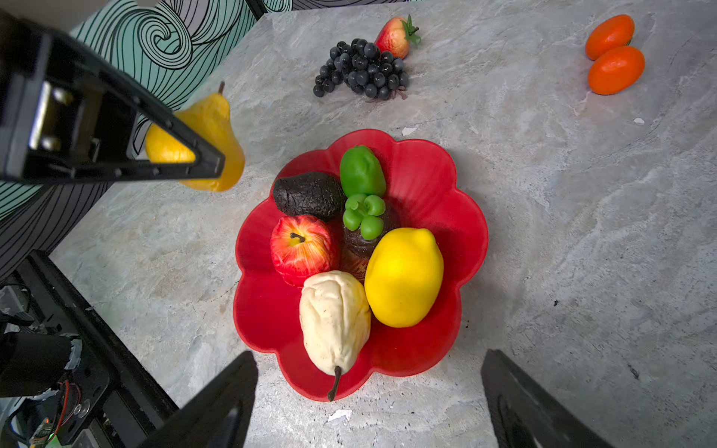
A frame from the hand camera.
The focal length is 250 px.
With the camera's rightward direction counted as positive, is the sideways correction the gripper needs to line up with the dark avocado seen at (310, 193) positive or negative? Negative.
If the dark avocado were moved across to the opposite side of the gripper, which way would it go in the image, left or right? Right.
